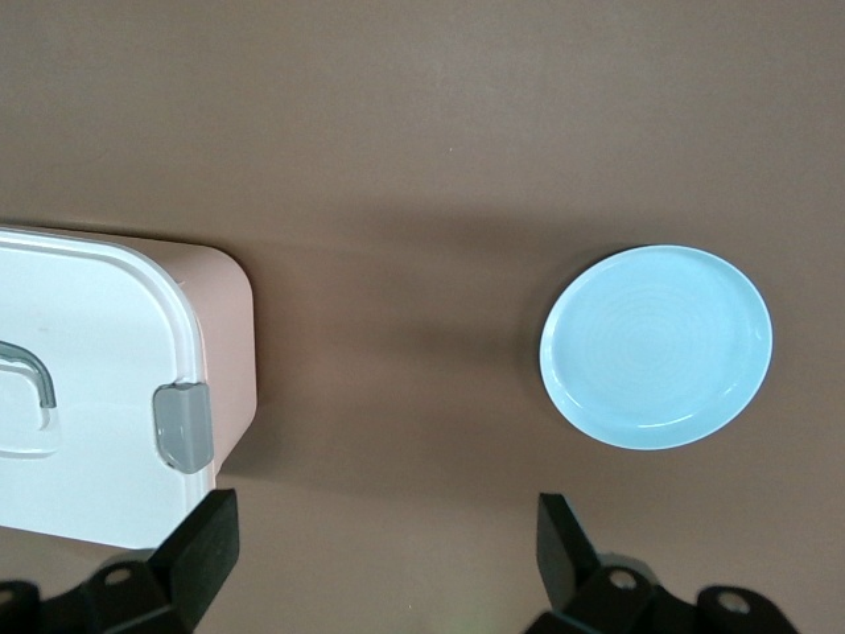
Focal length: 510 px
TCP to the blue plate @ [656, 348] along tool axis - 27.6 cm.
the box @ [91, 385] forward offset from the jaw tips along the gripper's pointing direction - 18.8 cm.
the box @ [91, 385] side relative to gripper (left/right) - Left.
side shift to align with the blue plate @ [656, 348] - 21.3 cm to the right.
